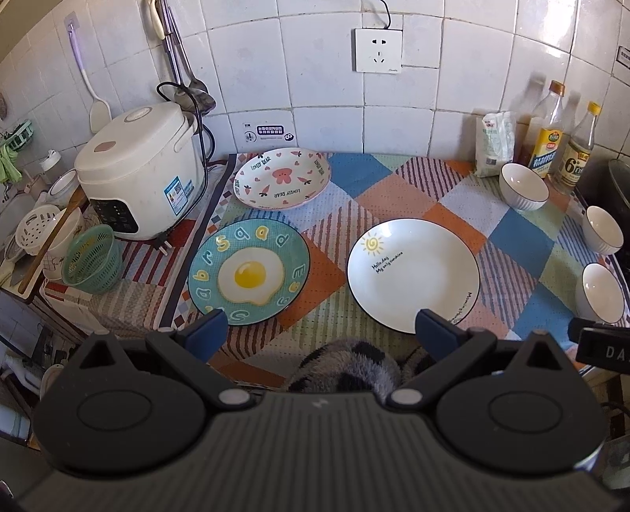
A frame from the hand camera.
Camera-to-sun motif at (373, 244) range? -> 47.0 cm
what depth is the counter at (394, 189) at -> 57.6 cm
How far do you reckon the sun motif at (373, 244) is from the counter at (394, 189)? -> 16.7 cm
Given 32 cm, is the spot at (549, 104) nearer the camera than that? Reply YES or NO. -> NO
What distance separates the spot at (140, 164) from the camera? -> 42.1 cm
distance from camera to the spot at (175, 172)? -> 50.3 cm
Estimate the real-world distance between the spot at (160, 170) and the spot at (542, 86). -> 79.9 cm
Work out how far the spot at (469, 54) is from the camera's viewpoint. -> 42.8 cm
